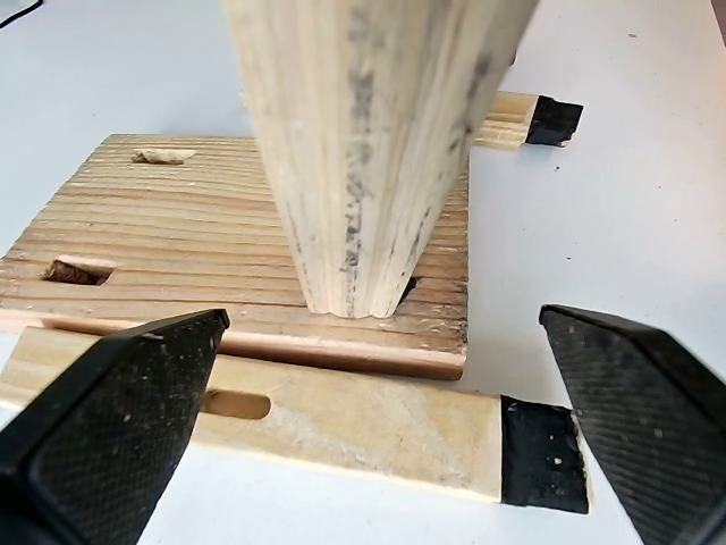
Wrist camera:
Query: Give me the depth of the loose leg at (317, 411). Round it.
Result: 13cm
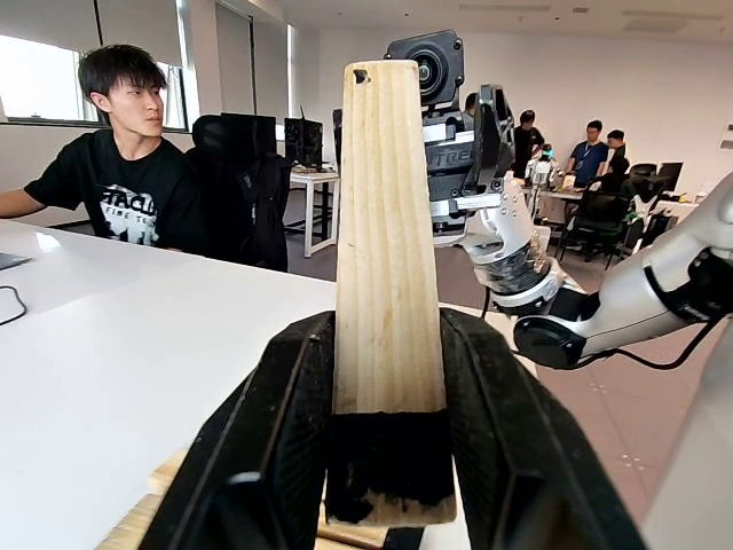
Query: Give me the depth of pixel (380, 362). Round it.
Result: 9cm
